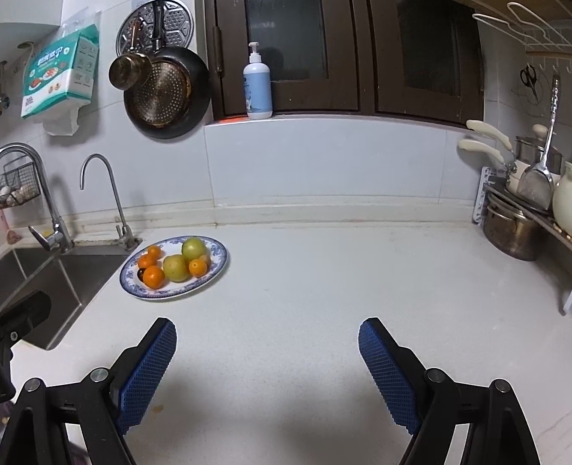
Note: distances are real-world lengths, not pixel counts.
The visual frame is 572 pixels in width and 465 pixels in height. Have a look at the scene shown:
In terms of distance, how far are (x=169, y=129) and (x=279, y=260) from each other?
0.386 meters

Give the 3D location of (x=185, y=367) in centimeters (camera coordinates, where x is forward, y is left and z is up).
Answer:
(28.0, 12.3, -16.7)

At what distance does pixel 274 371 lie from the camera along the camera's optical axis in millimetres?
280

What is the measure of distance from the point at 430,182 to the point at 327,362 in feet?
1.734

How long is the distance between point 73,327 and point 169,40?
0.635 metres

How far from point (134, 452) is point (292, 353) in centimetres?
22.7

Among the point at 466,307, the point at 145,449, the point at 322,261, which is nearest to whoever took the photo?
the point at 145,449

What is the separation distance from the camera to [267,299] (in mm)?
400

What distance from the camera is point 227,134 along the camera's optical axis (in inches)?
22.23

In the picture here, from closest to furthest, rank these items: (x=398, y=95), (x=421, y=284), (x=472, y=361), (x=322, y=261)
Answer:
(x=472, y=361)
(x=421, y=284)
(x=322, y=261)
(x=398, y=95)

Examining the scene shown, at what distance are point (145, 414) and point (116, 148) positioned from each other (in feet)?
2.072

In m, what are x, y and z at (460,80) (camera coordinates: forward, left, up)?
(0.524, -0.491, 0.424)

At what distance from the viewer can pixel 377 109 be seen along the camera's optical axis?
589mm

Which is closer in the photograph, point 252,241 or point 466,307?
point 466,307

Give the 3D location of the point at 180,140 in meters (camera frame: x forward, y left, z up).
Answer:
(0.568, 0.248, 0.223)

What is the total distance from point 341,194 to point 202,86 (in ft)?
1.332

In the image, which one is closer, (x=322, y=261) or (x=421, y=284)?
(x=421, y=284)

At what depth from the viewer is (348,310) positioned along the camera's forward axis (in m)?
0.370

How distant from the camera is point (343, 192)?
623 mm

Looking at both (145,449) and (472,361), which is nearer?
(145,449)

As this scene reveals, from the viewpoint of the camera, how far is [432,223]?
62.3 cm

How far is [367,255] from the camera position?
1.649 feet

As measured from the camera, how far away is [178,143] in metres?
0.572
